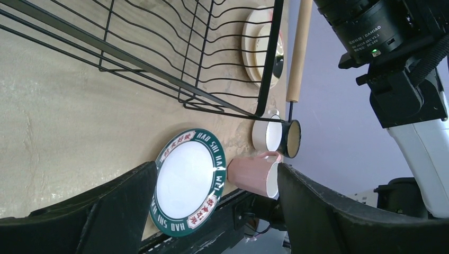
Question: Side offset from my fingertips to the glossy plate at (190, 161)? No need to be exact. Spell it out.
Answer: six centimetres left

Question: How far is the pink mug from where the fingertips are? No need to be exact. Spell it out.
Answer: thirty-seven centimetres

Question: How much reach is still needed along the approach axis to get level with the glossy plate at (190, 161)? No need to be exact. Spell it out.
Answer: seventeen centimetres

